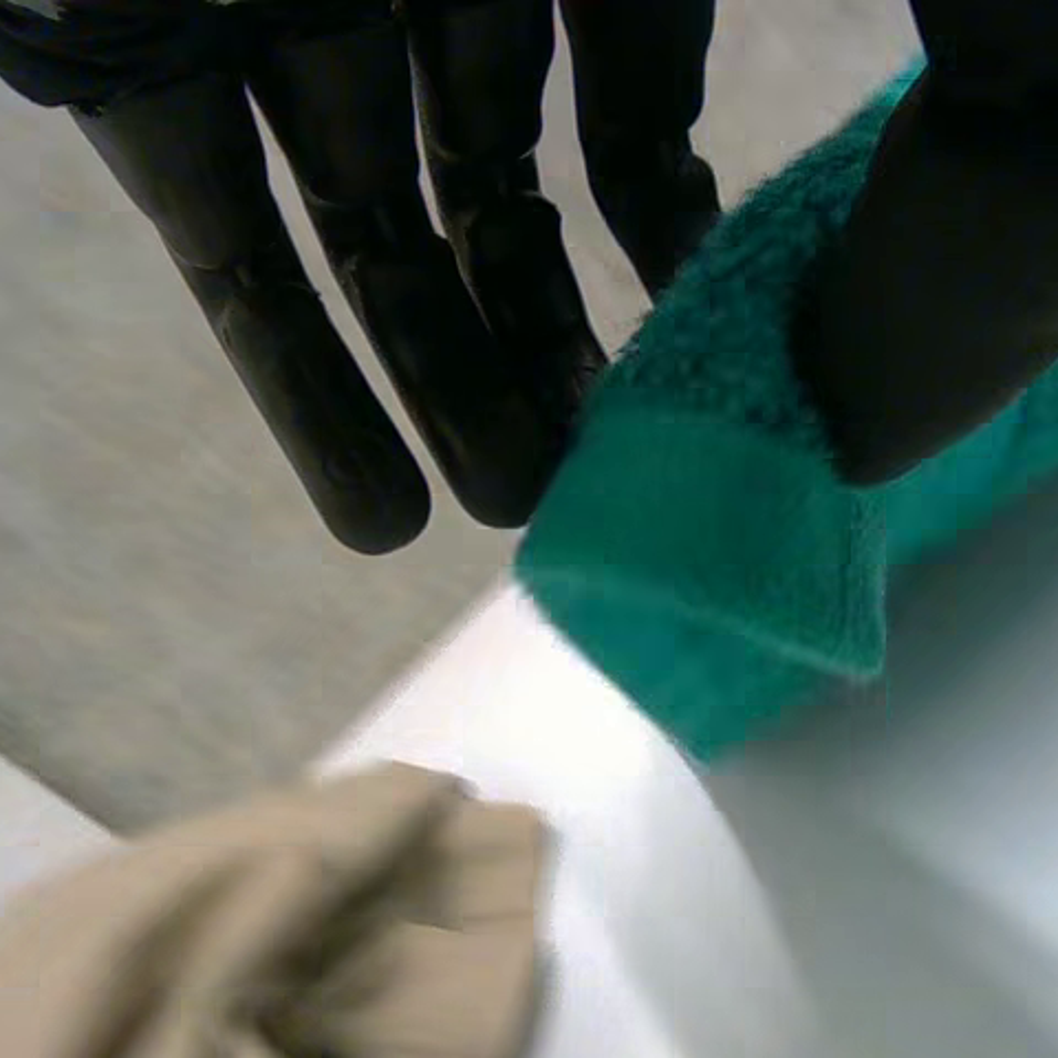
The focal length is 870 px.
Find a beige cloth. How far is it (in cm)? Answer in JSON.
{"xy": [322, 970], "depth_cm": 28.6}
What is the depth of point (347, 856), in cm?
29.4
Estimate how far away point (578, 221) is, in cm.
68.6
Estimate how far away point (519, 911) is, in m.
0.337
